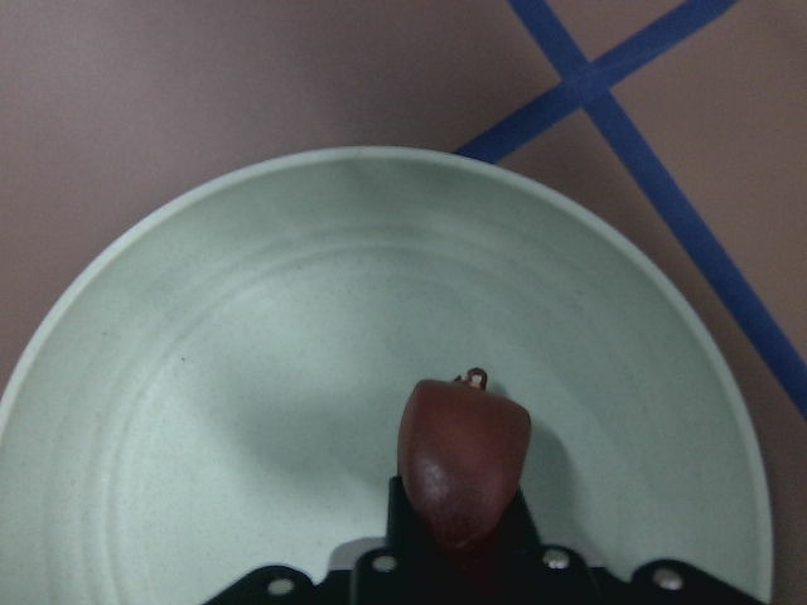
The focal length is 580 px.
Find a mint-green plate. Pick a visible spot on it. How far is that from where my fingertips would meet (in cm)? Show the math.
Where the fingertips would meet: pixel (451, 513), depth ≈ 16.0 cm
Mint-green plate: pixel (203, 402), depth ≈ 16.9 cm
Ahead = object depth − fingertip depth = 16.9 − 16.0 = 0.9 cm
Right of the fingertips ≈ -7.1 cm
Down from the fingertips ≈ -2.9 cm
Straight-line distance = √(ahead² + right² + down²) = √(0.9² + (-7.1)² + (-2.9)²) = 7.7 cm
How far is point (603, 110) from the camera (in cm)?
17.8
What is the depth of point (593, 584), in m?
0.108
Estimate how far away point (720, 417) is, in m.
0.149
